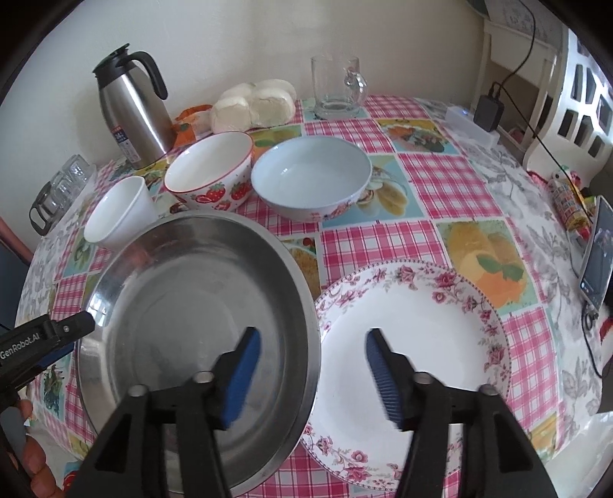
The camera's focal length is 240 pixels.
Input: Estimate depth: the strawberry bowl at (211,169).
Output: That's 27.4 centimeters.
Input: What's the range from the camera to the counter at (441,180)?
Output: Estimated at 25.8 centimeters.
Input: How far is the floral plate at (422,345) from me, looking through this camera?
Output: Approximately 17.0 centimeters.
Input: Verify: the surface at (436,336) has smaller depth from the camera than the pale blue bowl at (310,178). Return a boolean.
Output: True
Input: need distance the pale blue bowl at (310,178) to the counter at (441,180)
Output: Looks like 17.3 centimeters.
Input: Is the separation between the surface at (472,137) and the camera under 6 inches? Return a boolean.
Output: False
